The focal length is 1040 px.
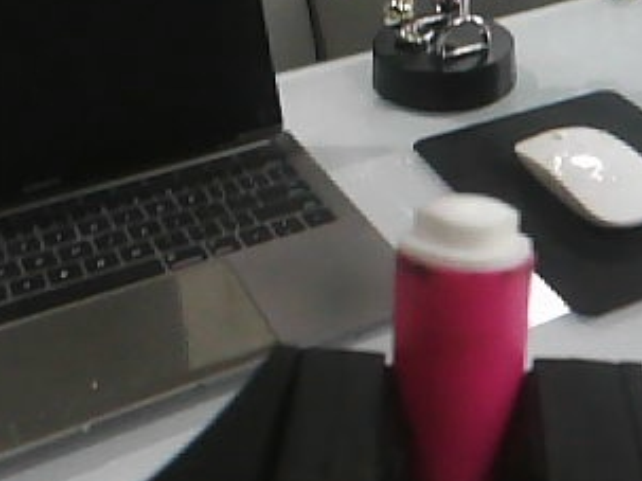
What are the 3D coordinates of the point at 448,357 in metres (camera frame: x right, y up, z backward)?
(0.013, -0.012, -0.107)

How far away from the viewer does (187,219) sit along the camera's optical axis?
62.2 cm

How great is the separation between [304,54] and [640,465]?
930mm

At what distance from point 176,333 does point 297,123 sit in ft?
0.782

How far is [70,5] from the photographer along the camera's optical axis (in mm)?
624

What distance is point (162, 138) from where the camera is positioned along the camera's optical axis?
0.675 m

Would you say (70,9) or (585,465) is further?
(70,9)

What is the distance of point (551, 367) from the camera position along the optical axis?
11.1 cm

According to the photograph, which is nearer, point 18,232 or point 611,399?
point 611,399

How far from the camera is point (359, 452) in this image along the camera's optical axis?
9.8 centimetres

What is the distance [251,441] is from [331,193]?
538 mm

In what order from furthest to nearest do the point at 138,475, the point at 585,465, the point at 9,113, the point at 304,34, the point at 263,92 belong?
the point at 304,34, the point at 263,92, the point at 9,113, the point at 138,475, the point at 585,465

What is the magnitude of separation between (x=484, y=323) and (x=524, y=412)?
11 millimetres

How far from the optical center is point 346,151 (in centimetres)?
69.4

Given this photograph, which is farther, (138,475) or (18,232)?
(18,232)

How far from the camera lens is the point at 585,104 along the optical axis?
71.9 cm

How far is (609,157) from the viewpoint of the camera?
610 mm

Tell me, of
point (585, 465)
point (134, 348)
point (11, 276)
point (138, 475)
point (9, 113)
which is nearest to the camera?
point (585, 465)

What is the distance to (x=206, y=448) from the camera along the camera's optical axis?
0.097 m

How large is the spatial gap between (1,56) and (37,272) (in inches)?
5.08

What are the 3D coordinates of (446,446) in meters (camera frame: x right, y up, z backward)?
(0.013, -0.022, -0.111)

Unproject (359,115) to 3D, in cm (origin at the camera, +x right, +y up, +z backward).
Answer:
(2.7, 8.8, -73.5)

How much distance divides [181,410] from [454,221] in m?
0.412
